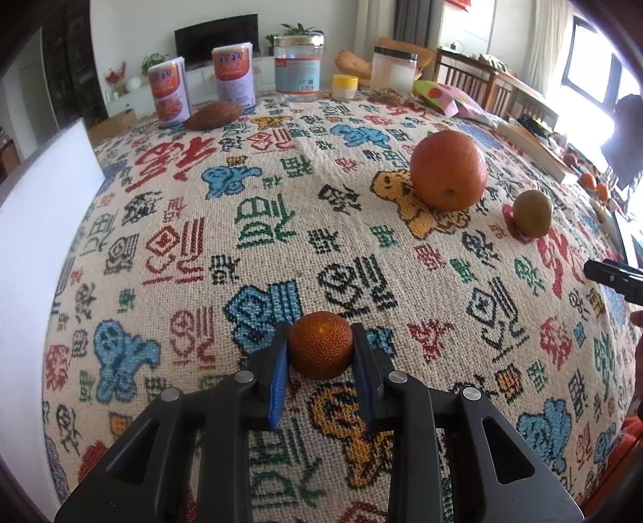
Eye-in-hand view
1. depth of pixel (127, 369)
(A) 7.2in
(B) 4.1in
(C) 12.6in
(B)
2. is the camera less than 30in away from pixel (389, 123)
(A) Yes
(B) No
(A)
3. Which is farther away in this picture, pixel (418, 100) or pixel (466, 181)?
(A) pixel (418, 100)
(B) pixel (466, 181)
(A)
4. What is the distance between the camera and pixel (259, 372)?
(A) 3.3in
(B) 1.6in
(A)
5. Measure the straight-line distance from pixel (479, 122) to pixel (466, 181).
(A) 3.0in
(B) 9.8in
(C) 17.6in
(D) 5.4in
(C)
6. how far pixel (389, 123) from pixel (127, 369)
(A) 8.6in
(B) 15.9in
(B)
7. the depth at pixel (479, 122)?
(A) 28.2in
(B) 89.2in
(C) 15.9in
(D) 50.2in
(C)
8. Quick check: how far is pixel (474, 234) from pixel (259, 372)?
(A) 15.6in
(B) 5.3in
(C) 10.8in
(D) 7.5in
(D)
